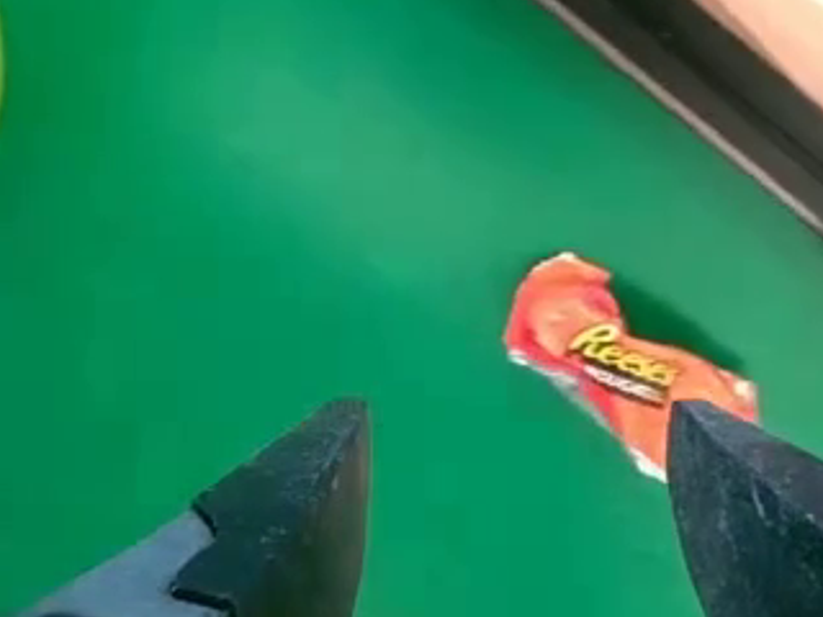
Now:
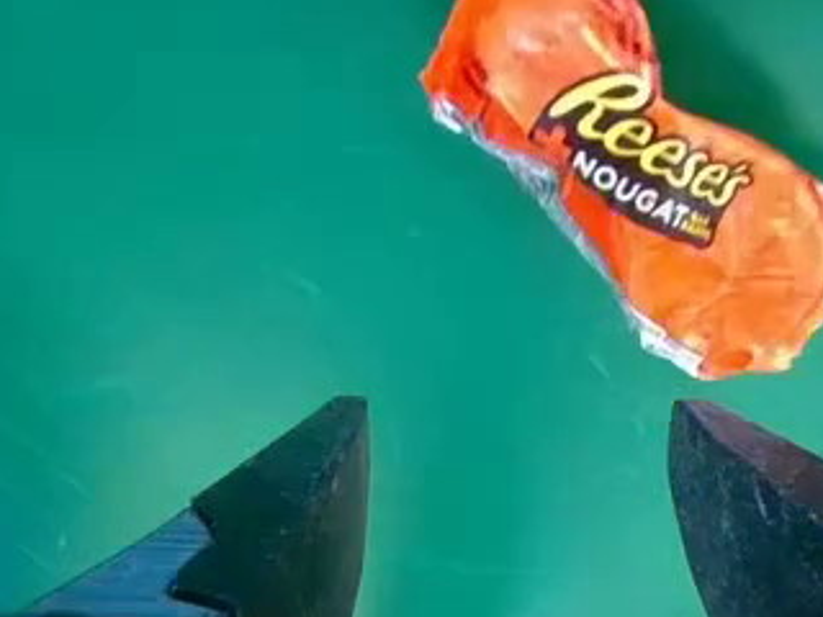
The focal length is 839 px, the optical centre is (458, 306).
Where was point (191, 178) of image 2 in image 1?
[367, 413]
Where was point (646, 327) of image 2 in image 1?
[639, 458]
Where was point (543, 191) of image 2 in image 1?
[571, 391]
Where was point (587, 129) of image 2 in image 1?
[589, 353]
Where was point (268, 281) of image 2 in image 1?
[411, 474]
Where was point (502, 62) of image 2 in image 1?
[543, 327]
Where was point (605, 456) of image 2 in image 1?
[641, 579]
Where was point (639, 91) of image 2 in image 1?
[612, 331]
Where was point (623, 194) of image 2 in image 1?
[613, 383]
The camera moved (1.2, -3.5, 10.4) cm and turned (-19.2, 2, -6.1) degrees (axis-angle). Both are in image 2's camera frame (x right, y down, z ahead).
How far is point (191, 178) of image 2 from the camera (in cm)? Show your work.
Match in image 1: (367, 413)
Lens distortion: small
With the camera's turn undone = (367, 413) rotated by (19.2, -2, 6.1) degrees = (340, 117)
Parallax in x = 340 − 191 = 149 px
Pixels from centre = 340 − 458 = -118 px
Depth = (focal length × move right − pixels from centre × move ahead) ÷ parallax = (839 × 1.2 − (-118) × 10.4) ÷ 149 = (1006.8 − (-1227.2)) ÷ 149 = 2234 ÷ 149 = 15.0 cm
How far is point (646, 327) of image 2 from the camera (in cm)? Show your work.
Match in image 1: (639, 458)
Lens distortion: small
With the camera's turn undone = (639, 458) rotated by (19.2, -2, 6.1) degrees = (605, 191)
Parallax in y = 191 − 327 = -136 px
Pixels from centre = 191 − 306 = -115 px
Depth = (focal length × move down − pixels from centre × move ahead) ÷ parallax = (839 × (-3.5) − (-115) × 10.4) ÷ (-136) = (-2936.5 − (-1196)) ÷ (-136) = -1740.5 ÷ (-136) = 12.8 cm
